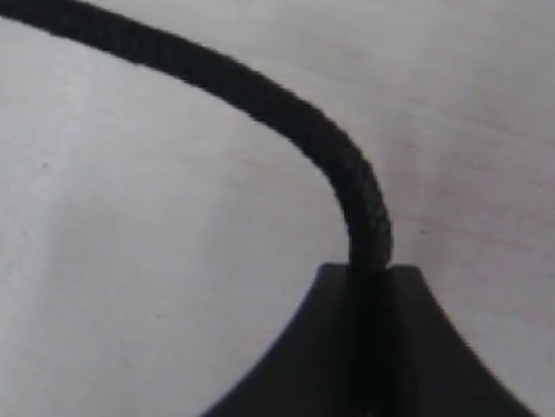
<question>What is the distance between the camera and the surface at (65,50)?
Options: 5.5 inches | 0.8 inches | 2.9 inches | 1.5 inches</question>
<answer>5.5 inches</answer>
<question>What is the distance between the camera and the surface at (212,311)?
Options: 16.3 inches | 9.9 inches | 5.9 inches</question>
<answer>5.9 inches</answer>
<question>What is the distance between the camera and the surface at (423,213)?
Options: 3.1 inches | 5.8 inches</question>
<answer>5.8 inches</answer>
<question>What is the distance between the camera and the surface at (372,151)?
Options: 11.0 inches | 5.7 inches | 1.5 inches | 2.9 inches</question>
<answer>5.7 inches</answer>
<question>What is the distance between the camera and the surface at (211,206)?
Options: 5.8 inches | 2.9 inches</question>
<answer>5.8 inches</answer>
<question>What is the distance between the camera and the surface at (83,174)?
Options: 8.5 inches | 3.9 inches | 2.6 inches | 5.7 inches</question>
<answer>5.7 inches</answer>
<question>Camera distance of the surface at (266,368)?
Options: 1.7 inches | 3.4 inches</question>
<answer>3.4 inches</answer>
